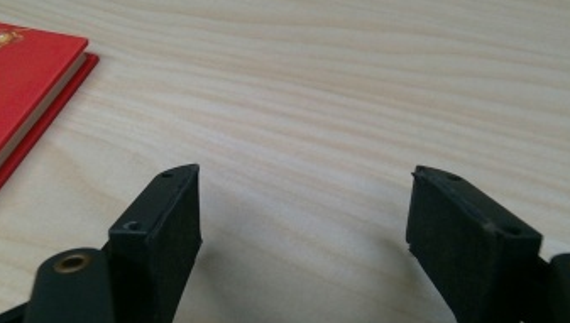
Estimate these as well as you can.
Operator: Looking at this photo, what's the depth of the point at (405, 92)?
Robot: 147 mm
Operator: Going by depth from the camera, is the point at (523, 230) the nearer one relative to the point at (396, 205)? Answer yes or no.
Robot: yes
Operator: i need the depth for the point at (244, 63)
Robot: 153 mm
